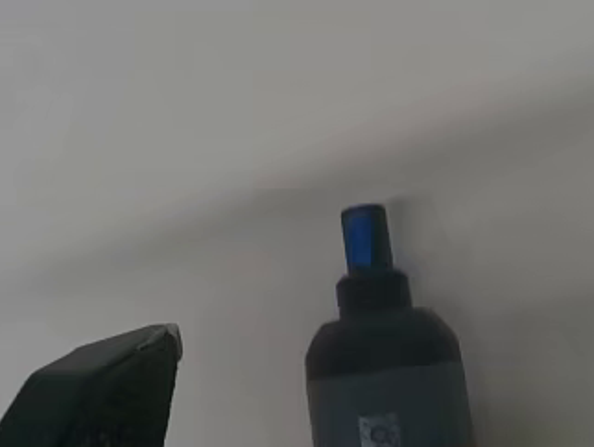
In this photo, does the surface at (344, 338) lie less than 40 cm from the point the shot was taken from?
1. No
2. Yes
2. Yes
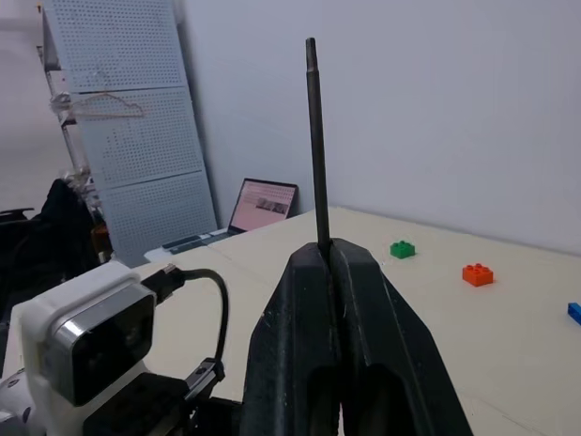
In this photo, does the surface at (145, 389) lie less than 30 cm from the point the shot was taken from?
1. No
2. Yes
2. Yes
